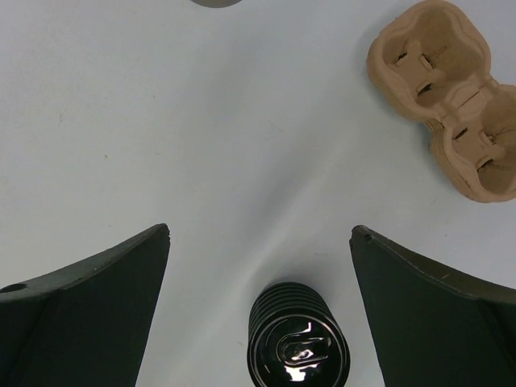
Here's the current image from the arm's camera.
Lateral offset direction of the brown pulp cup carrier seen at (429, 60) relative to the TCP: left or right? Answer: Right.
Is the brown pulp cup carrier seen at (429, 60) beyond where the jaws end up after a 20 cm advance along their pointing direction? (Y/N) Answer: Y.
